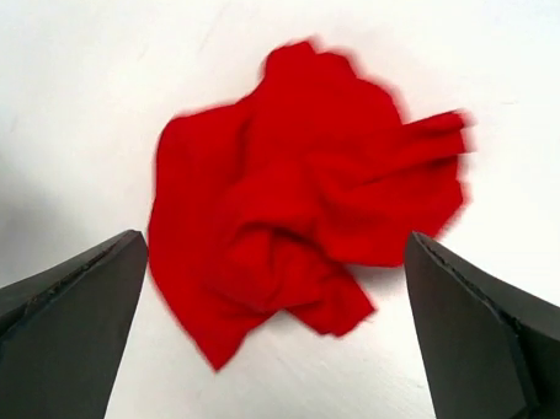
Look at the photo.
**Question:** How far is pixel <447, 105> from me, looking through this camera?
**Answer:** 41.1 centimetres from the camera.

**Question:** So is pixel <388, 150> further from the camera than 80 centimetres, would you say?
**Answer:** Nope

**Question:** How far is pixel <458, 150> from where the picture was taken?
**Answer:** 36.3 centimetres or so.

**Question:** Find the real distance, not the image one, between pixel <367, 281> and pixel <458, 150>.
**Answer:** About 12.6 centimetres, straight-line.

